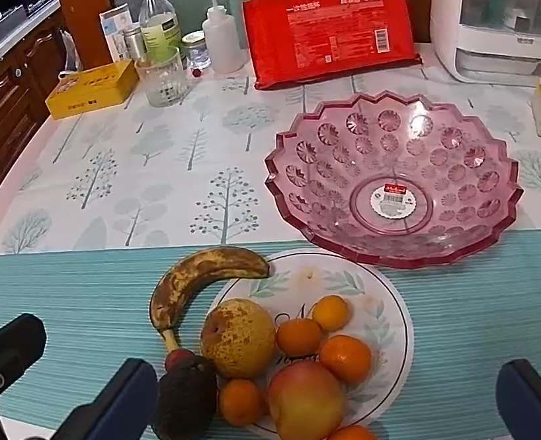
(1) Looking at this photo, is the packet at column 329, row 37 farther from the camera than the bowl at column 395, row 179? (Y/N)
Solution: Y
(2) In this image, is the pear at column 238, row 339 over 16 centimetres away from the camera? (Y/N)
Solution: Y
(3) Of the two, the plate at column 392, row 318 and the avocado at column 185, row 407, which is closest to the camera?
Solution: the avocado
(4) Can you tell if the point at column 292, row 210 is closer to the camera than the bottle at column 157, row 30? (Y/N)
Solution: Y
